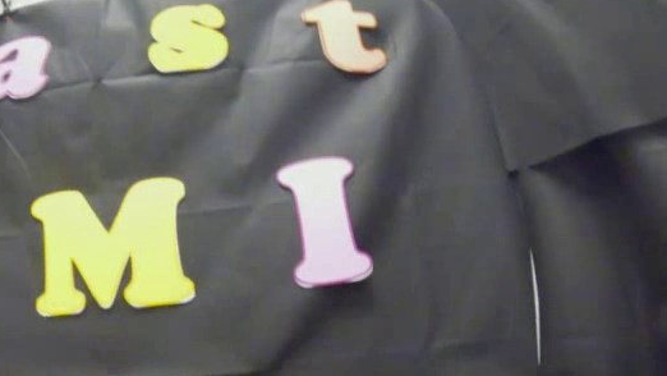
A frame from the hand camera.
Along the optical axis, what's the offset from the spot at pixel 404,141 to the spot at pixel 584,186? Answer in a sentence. I'd say -205 mm.
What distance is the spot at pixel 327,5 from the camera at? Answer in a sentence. The spot at pixel 327,5 sits about 1067 mm away.
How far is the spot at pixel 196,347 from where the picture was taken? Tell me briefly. Roughly 712 mm from the viewpoint.
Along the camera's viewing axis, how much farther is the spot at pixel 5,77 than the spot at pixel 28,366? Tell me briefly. Something like 195 mm.
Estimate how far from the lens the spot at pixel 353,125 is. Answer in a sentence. That's 939 mm.
